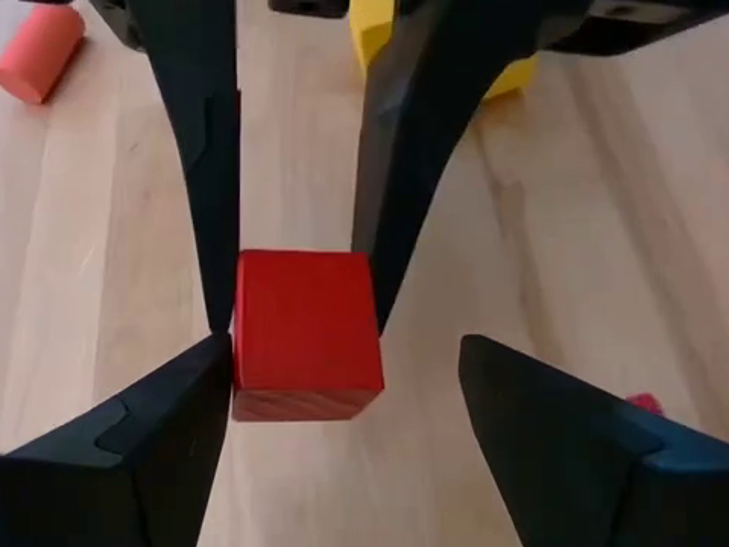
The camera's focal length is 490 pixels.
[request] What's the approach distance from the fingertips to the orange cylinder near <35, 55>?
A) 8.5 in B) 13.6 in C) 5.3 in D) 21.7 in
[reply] A)
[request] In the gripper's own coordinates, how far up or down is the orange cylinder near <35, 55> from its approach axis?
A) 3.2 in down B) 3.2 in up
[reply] B)
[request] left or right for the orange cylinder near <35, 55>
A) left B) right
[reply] A)
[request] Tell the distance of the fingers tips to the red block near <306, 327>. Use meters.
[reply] 0.017 m
